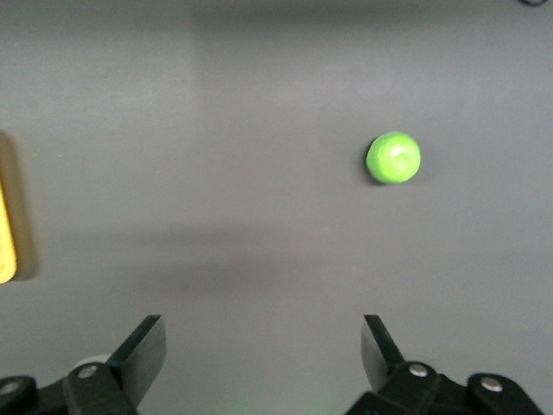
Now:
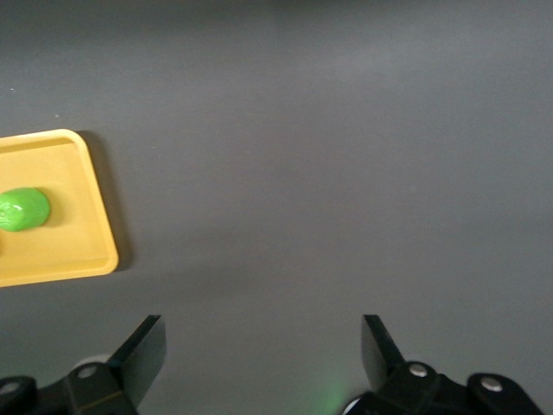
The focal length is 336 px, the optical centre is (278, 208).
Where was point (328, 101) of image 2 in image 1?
[245, 126]
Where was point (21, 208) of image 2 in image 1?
out of view
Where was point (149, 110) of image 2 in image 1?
[60, 115]
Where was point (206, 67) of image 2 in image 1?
[121, 78]
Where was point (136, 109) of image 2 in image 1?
[45, 113]
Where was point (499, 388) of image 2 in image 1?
on the gripper
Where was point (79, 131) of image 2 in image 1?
out of view
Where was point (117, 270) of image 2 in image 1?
[16, 279]
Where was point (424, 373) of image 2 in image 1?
on the gripper
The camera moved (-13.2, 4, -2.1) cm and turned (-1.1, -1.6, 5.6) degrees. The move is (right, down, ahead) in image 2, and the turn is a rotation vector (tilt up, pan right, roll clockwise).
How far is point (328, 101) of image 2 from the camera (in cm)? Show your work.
In image 1: (245, 126)
Lens distortion: small
Without the rotation = (245, 126) rotated by (1.1, 1.6, -5.6) degrees = (246, 123)
Parallax in x = 246 − 328 = -82 px
Pixels from centre = 246 − 278 = -32 px
Depth = (focal length × move right − pixels from centre × move ahead) / parallax = (336 × (-13.2) − (-32) × (-2.1)) / (-82) = (-4435.2 − 67.2) / (-82) = -4502.4 / (-82) = 54.9 cm
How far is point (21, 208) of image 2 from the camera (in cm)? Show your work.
In image 1: out of view, so can't triangulate
Estimated depth ≈ 54.4 cm
